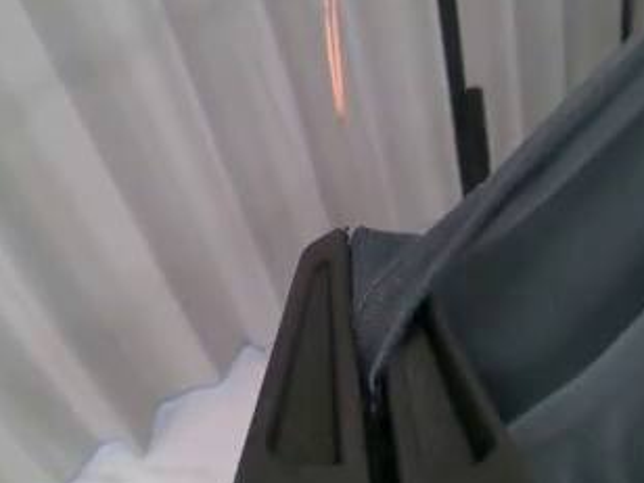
> What's the distance from my viewpoint to the spot at column 212, row 70?
4.2 ft
> How much distance separates the camera from the spot at column 44, row 410?
4.5 ft
> camera to the spot at column 136, row 243 distance pls
4.3 ft
> Guess how far the spot at column 226, row 86 is from the lens.
4.3 ft
> How much more distant from the viewpoint is the spot at column 475, row 32 than the spot at column 74, row 385?
0.8 ft
> Find the depth of the spot at column 153, row 11.
3.9 ft
